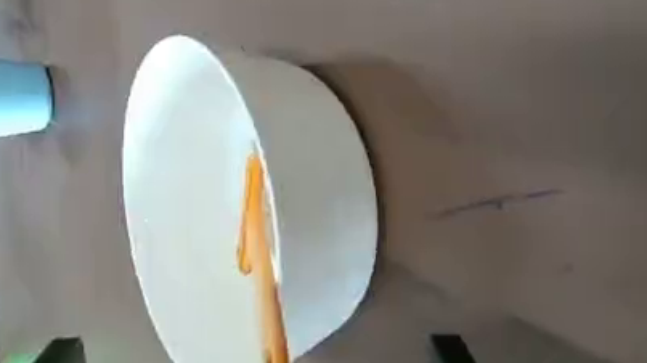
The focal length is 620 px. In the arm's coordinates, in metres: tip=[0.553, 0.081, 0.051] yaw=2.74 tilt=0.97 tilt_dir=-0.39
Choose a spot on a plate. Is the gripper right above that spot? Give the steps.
Plate: pixel (336, 201)
Where the gripper would land: (413, 294)
Gap right in the picture ≈ -0.008 m
Gap up in the picture ≈ 0.030 m
Picture right, in the arm's axes = (cos(yaw), sin(yaw)) = (cos(2.74), sin(2.74)) = (-0.920, 0.391)
Picture up, in the arm's axes = (-sin(yaw), cos(yaw)) = (-0.391, -0.920)
Move = gap right * picture right + gap up * picture up = -0.008 * (-0.920, 0.391) + 0.030 * (-0.391, -0.920) = (-0.004, -0.031) m
New position = tip + move = (0.553, 0.081) + (-0.004, -0.031) = (0.549, 0.050) m
Distance to move = sqrt((-0.004)^2 + (-0.031)^2) = 0.031 m
Lined up (within 0.02 m)? 0.031 >= 0.02, so no
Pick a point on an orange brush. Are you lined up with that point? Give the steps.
Orange brush: pixel (267, 299)
Where the gripper would land: (413, 294)
Gap right in the picture ≈ 0.003 m
Gap up in the picture ≈ 0.012 m
Picture right, in the arm's axes = (cos(yaw), sin(yaw)) = (cos(2.74), sin(2.74)) = (-0.920, 0.391)
Picture up, in the arm's axes = (-sin(yaw), cos(yaw)) = (-0.391, -0.920)
Move = gap right * picture right + gap up * picture up = 0.003 * (-0.920, 0.391) + 0.012 * (-0.391, -0.920) = (-0.007, -0.010) m
New position = tip + move = (0.553, 0.081) + (-0.007, -0.010) = (0.546, 0.071) m
Distance to move = sqrt((-0.007)^2 + (-0.010)^2) = 0.012 m
Lined up (within 0.02 m)? 0.012 < 0.02, so yes
